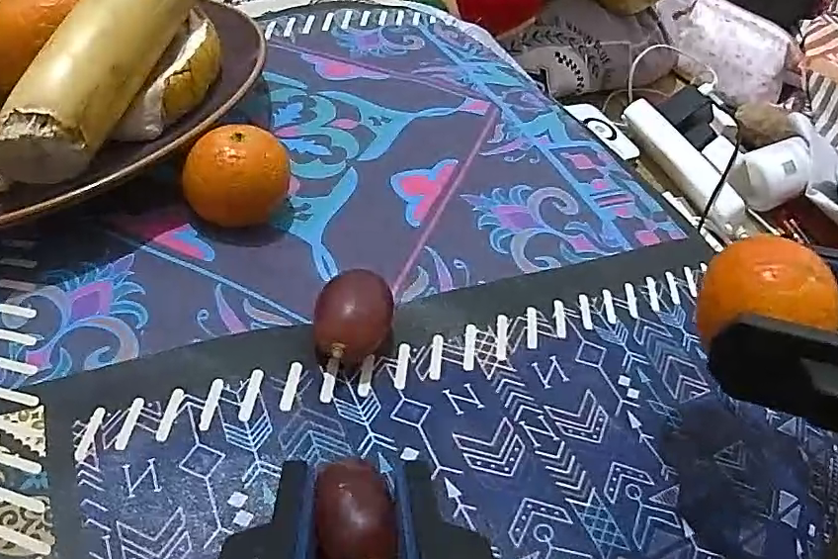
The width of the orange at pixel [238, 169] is 32 millimeters.
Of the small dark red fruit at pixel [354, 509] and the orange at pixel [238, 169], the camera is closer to the small dark red fruit.
